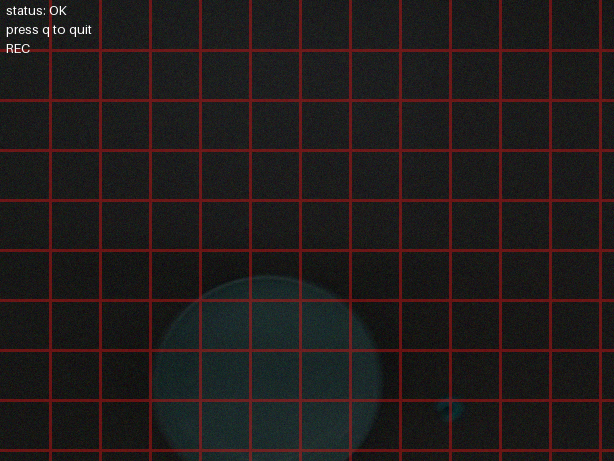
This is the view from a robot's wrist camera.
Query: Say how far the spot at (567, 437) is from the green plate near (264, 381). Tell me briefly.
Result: approx 30 cm
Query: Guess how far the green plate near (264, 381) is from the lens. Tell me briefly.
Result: Estimated at 55 cm.
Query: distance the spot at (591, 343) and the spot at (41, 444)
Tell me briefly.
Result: Close to 52 cm.
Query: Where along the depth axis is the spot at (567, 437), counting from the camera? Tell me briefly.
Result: Roughly 57 cm.
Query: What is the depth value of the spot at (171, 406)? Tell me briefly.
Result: About 53 cm.
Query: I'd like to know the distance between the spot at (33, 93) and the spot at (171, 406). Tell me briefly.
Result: 29 cm
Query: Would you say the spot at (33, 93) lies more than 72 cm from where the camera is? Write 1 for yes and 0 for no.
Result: 0
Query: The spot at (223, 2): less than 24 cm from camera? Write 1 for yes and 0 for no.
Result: 0
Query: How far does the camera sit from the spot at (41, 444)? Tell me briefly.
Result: Looks like 55 cm.
